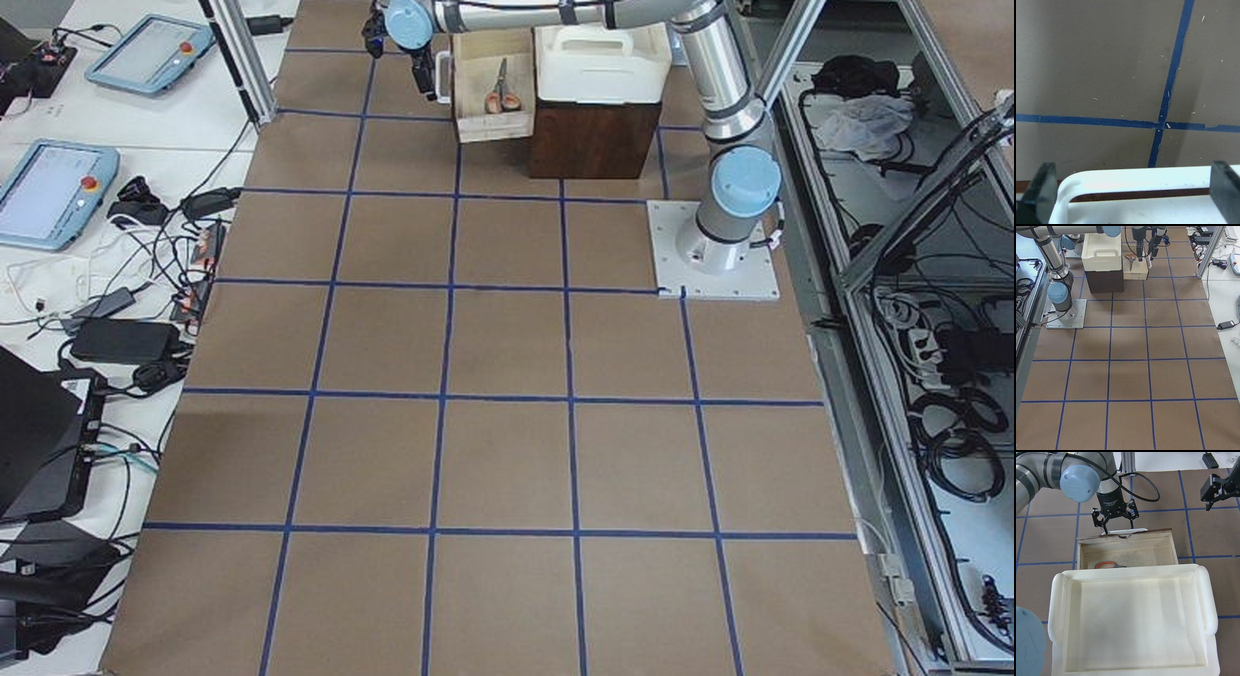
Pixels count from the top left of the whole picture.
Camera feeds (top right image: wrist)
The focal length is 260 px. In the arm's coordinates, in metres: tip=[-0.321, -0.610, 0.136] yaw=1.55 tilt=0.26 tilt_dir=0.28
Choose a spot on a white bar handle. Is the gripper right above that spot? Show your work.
White bar handle: at (1155, 176)
Spot straight below the gripper: (1117, 83)
Error right in the picture ≈ 0.014 m
Error up in the picture ≈ -0.014 m
Picture right, in the arm's axes = (cos(yaw), sin(yaw)) = (cos(1.55), sin(1.55)) = (0.021, 1.000)
Picture up, in the arm's axes = (-sin(yaw), cos(yaw)) = (-1.000, 0.021)
Move = error right × picture right + error up × picture up = 0.014 × (0.021, 1.000) + (-0.014) × (-1.000, 0.021) = (0.014, 0.014) m
New position = tip + move = (-0.321, -0.610) + (0.014, 0.014) = (-0.307, -0.596) m
Distance to move = √(0.014² + 0.014²) = 0.01980 m
Lined up (within 0.02 m)? 0.01980 < 0.02, so yes
